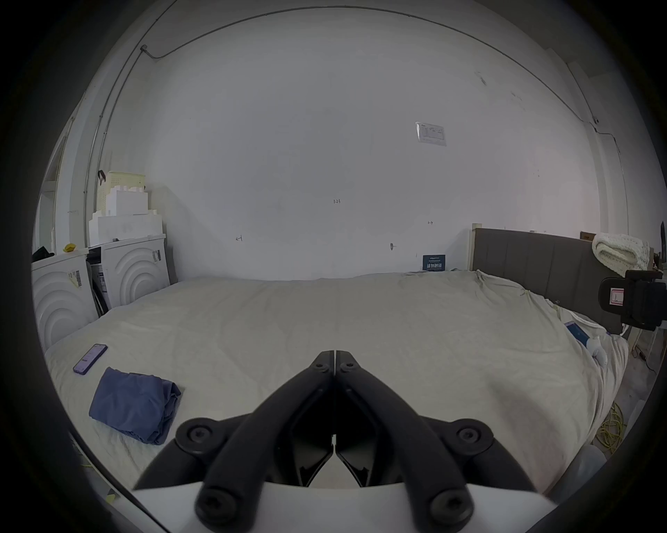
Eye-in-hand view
* **pixel 383,317 camera depth:** 62.5 cm
* **pixel 263,147 camera depth:** 106.4 cm
* **pixel 316,172 camera depth:** 110.8 cm
* **pixel 446,405 camera depth:** 26.4 cm
* **pixel 264,250 camera depth:** 119.9 cm
* **pixel 392,327 camera depth:** 56.2 cm
* **measured distance pixel 383,317 to pixel 316,172:** 92.8 cm
* **depth at pixel 359,286:** 97.4 cm
